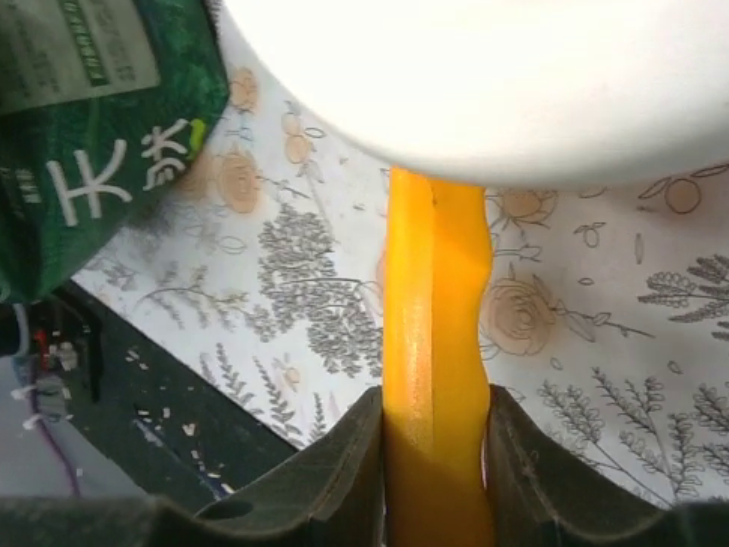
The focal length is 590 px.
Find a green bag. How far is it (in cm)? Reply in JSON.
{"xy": [98, 92], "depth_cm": 22.0}
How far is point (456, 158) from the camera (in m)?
0.066
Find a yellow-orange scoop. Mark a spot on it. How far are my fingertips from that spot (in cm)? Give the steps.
Where the fingertips would meet: pixel (438, 401), depth ≈ 14.9 cm
Yellow-orange scoop: pixel (438, 236), depth ≈ 13.1 cm
Forward = object depth - fingertip depth = 13.1 - 14.9 = -1.8 cm
Right of the fingertips ≈ 0.0 cm
Down from the fingertips ≈ -3.9 cm
Straight-line distance = √(forward² + right² + down²) = √((-1.8)² + 0.0² + (-3.9)²) = 4.3 cm
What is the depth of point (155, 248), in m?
0.318
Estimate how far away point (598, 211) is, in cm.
17.2
